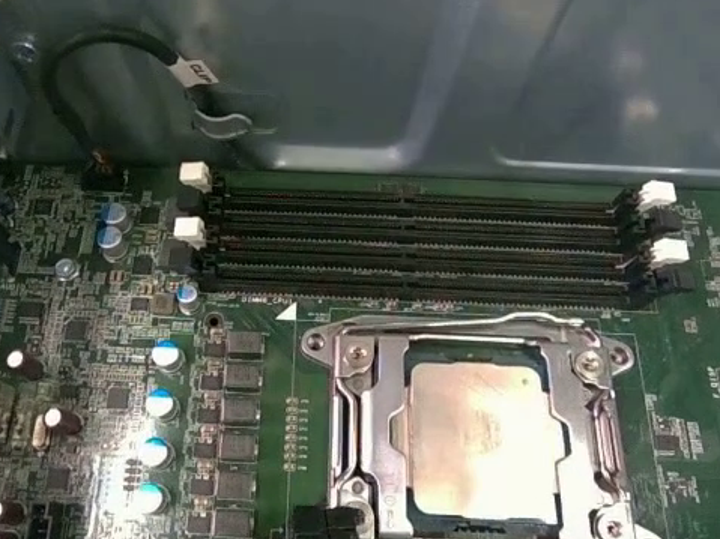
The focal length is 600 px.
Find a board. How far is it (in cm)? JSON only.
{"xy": [244, 389], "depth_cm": 17.7}
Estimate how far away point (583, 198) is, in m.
0.203
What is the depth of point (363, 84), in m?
0.175
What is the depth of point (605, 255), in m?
0.193
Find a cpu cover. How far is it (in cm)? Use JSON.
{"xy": [373, 427], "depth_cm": 17.0}
